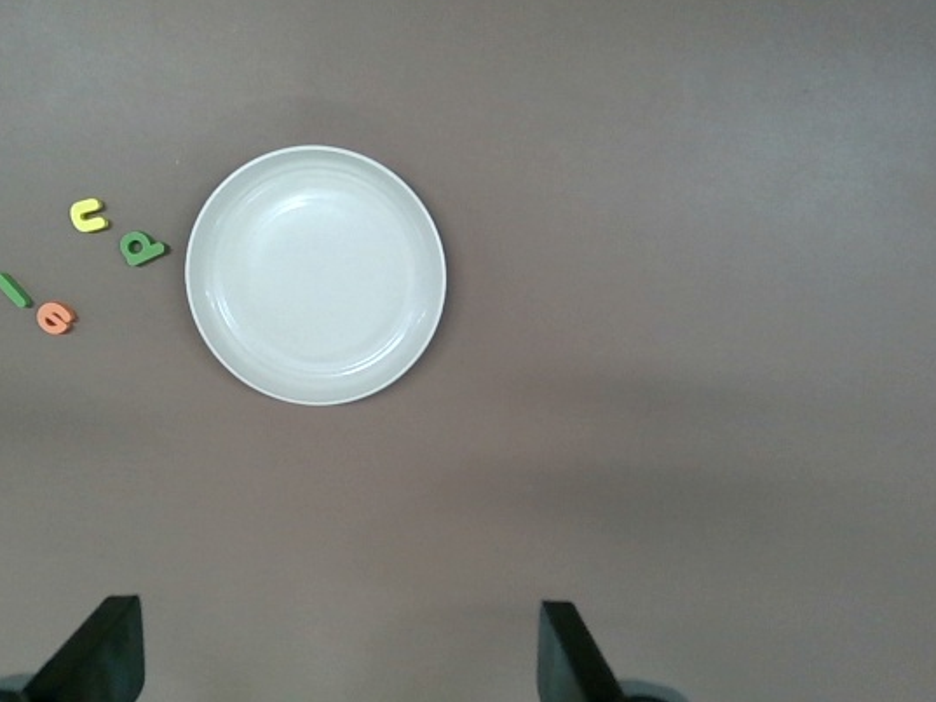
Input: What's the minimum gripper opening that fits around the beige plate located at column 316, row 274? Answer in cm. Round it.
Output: Probably around 20 centimeters.
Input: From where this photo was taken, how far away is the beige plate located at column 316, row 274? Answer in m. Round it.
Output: It's roughly 0.53 meters from the lens.
